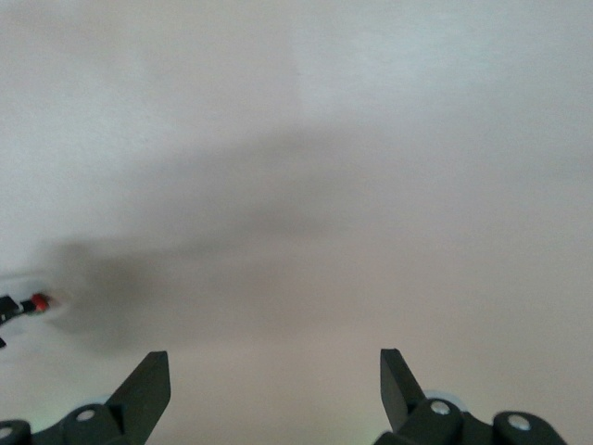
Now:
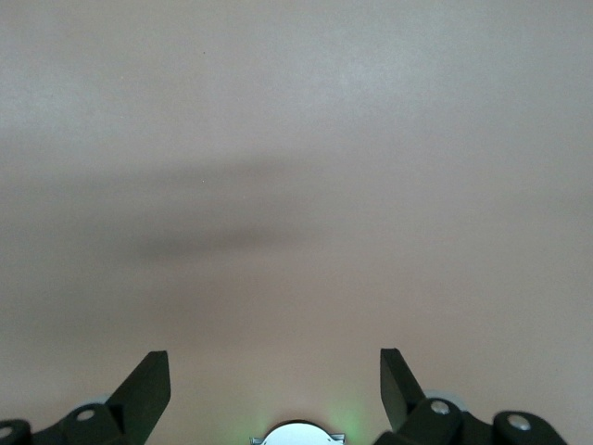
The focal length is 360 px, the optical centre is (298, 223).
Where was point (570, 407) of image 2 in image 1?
out of view
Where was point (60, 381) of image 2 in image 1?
[172, 414]
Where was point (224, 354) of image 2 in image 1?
[334, 389]
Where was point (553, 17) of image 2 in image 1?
out of view
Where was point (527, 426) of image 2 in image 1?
on the gripper
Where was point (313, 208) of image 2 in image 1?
[430, 233]
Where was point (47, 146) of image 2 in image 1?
[145, 191]
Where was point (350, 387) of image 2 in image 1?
hidden
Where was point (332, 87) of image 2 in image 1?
[450, 96]
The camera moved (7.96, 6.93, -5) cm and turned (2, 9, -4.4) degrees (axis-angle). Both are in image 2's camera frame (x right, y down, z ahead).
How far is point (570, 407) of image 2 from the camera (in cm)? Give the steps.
Match in image 1: out of view, so can't triangulate
Depth by eye: about 69.5 cm
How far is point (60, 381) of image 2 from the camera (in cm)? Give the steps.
Match in image 1: (172, 414)
Lens distortion: small
With the camera's turn undone = (172, 414) rotated by (-2, -9, 4.4) degrees = (84, 432)
Shift in y = 432 - 381 = 51 px
Pixels from centre = 432 - 223 = 209 px
Depth = (focal length * move down - pixels from centre * move ahead) / shift = (360 * 6.93 - 209 * (-5)) / 51 = (2494.8 - (-1045)) / 51 = 3539.8 / 51 = 69.4 cm
